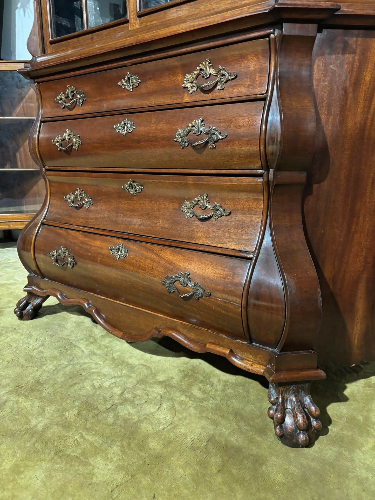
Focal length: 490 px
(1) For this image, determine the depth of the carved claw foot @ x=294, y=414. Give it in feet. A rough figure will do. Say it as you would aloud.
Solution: four feet
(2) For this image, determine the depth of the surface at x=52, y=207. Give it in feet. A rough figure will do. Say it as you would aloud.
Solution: six feet
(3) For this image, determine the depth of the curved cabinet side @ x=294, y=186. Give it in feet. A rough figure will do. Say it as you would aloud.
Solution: four feet
